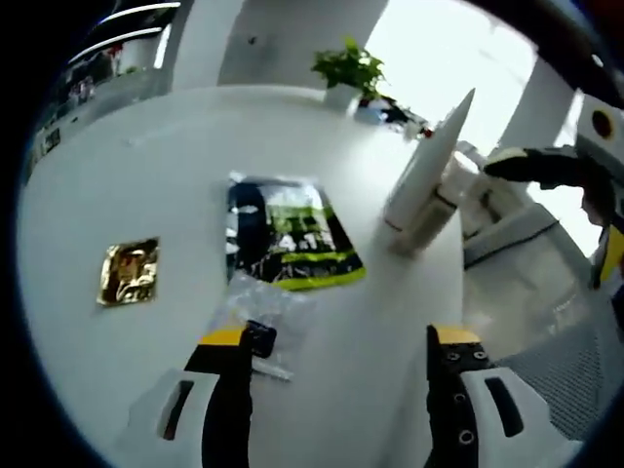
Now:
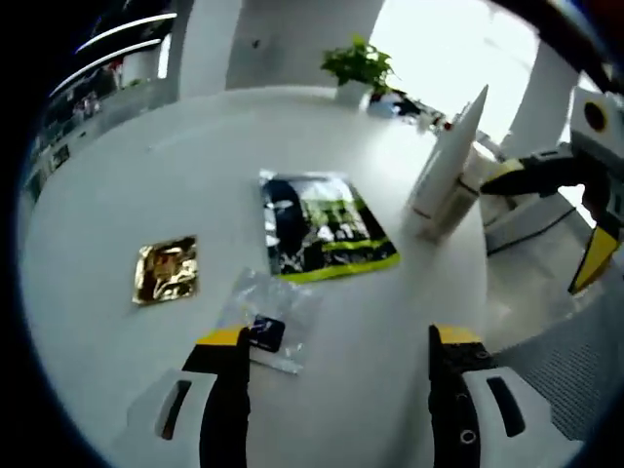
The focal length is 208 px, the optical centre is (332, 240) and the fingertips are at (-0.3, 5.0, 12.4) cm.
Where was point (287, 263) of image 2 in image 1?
[244, 273]
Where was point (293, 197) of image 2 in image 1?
[259, 202]
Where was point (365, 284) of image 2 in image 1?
[329, 298]
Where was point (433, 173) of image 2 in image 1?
[409, 181]
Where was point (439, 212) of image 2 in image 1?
[413, 224]
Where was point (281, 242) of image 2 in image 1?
[241, 250]
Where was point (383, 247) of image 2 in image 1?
[349, 260]
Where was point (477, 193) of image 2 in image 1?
[456, 206]
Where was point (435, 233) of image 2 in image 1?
[408, 246]
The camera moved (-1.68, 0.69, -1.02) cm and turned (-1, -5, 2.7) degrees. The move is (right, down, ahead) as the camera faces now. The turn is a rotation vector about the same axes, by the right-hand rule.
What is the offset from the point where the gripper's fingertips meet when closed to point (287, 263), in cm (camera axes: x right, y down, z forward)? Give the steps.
Same point in image 1: (244, 273)
Lens distortion: too large to triangulate
Estimated depth: about 16.3 cm
Right of the camera = (x - centre x) * depth / focal length = (287 - 332) * 16.3 / 208 = -3.5 cm
Down from the camera = (y - centre y) * depth / focal length = (263 - 240) * 16.3 / 208 = 1.8 cm
From the fingertips = (right, down, depth) - fingertips = (-3.5, 1.8, 16.3) - (-0.3, 5.0, 12.4) = (-3.2, -3.2, 3.9) cm
Between the fingers? no
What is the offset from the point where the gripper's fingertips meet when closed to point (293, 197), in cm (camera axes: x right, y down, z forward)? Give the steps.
Same point in image 1: (259, 202)
Lens distortion: too large to triangulate
Estimated depth: about 22.0 cm
Right of the camera = (x - centre x) * depth / focal length = (293 - 332) * 22.0 / 208 = -4.1 cm
Down from the camera = (y - centre y) * depth / focal length = (197 - 240) * 22.0 / 208 = -4.5 cm
From the fingertips = (right, down, depth) - fingertips = (-4.1, -4.5, 22.0) - (-0.3, 5.0, 12.4) = (-3.8, -9.5, 9.6) cm
Between the fingers? no
